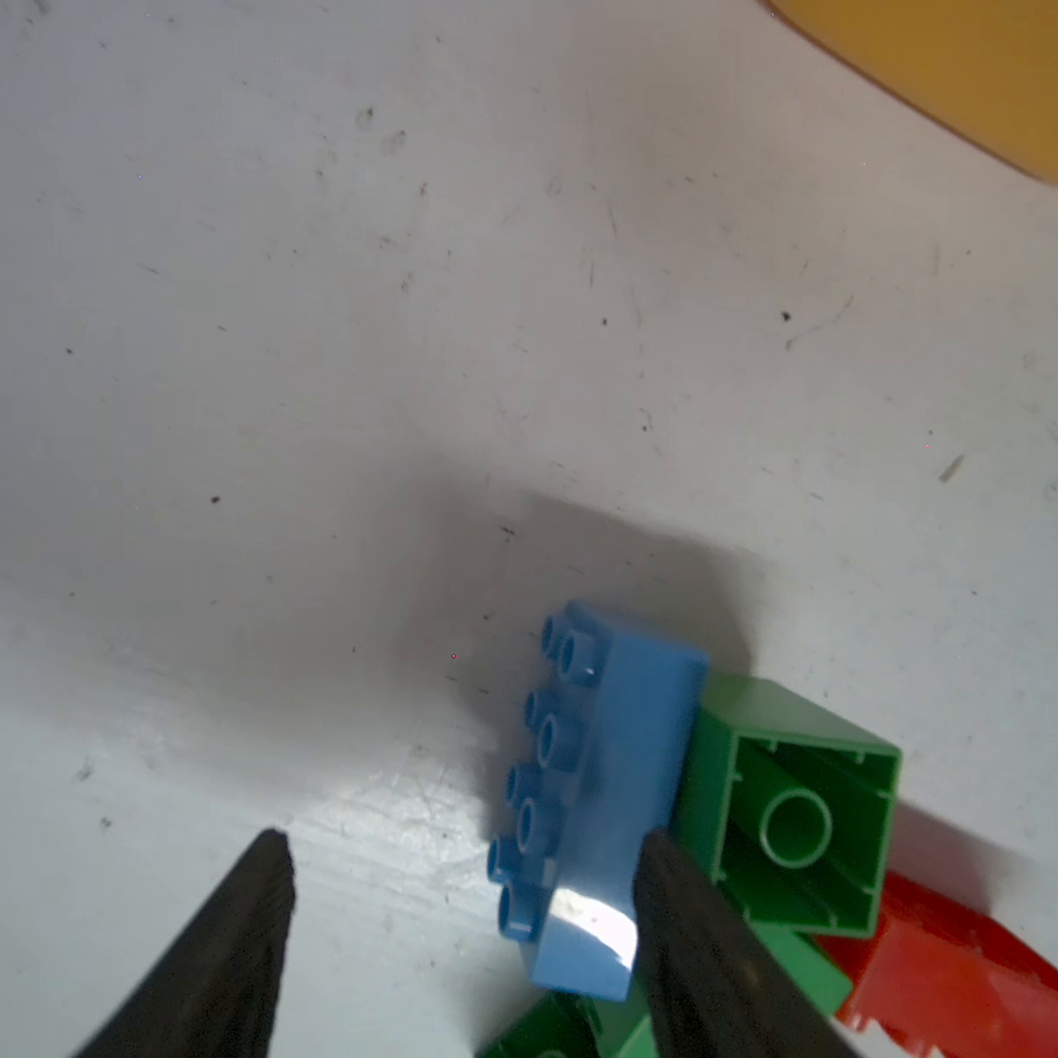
Any idea how far the blue brick at pixel (614, 711) is from the green lego at pixel (813, 843)?
Estimated: 4.2 cm.
Estimate the distance from the camera to the green lego at pixel (813, 843).
It's roughly 10.8 cm from the lens.
Tell me the distance from the camera to the blue brick at pixel (614, 711).
Close to 11.1 cm.
